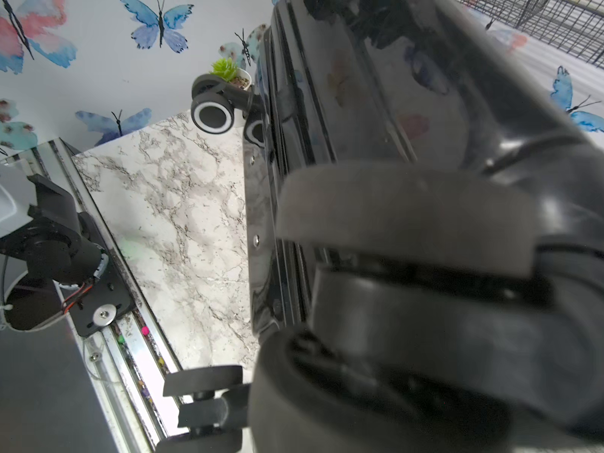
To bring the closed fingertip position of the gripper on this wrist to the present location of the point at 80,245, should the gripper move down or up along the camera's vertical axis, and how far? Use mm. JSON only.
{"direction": "up", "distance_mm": 28}

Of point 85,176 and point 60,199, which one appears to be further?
point 85,176

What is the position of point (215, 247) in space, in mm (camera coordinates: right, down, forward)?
(-149, 33, 449)

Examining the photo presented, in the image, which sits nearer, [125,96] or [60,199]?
[60,199]

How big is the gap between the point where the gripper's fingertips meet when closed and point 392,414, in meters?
0.032

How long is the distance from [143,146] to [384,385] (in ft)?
2.083

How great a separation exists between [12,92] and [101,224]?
0.883ft

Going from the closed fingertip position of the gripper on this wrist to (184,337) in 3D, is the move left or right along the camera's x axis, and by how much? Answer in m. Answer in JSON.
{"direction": "left", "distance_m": 0.175}

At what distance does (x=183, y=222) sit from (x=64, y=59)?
1.147 ft

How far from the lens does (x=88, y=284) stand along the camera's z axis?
0.388 meters

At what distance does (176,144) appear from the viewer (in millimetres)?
563

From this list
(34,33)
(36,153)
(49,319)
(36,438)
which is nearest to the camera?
(36,438)

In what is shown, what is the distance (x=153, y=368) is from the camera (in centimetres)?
35.7

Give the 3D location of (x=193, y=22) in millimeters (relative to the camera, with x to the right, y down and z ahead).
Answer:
(-228, -402, 544)

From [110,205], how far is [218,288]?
0.259m

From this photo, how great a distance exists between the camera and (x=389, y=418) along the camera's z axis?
0.070 meters

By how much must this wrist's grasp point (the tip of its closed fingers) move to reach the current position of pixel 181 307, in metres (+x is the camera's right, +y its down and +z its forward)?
(-0.189, 0.066, 0.303)

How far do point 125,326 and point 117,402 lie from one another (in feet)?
0.294

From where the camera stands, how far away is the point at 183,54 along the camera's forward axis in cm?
57.2

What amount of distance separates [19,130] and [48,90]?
0.310 ft

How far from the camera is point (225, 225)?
0.470 m

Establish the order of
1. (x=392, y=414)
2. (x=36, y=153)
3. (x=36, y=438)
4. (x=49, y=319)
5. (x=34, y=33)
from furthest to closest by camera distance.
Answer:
(x=36, y=153) → (x=34, y=33) → (x=49, y=319) → (x=36, y=438) → (x=392, y=414)

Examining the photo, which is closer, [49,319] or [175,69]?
[49,319]

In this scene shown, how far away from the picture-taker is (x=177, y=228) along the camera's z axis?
0.462m

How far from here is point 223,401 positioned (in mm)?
72

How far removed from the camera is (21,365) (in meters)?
0.350

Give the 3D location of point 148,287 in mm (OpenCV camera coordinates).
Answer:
(-242, 89, 412)
